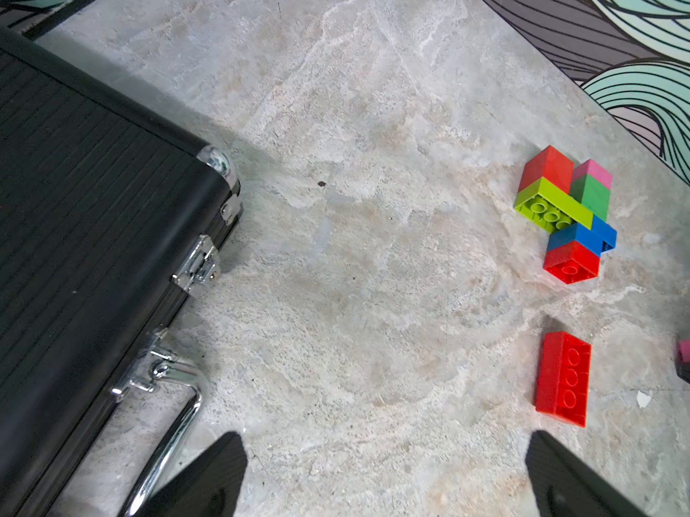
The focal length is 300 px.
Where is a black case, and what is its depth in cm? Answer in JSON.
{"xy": [95, 197], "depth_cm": 12.8}
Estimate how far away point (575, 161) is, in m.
0.352
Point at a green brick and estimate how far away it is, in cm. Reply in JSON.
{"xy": [590, 192], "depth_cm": 29.5}
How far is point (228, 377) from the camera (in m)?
0.181
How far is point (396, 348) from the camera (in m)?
0.221
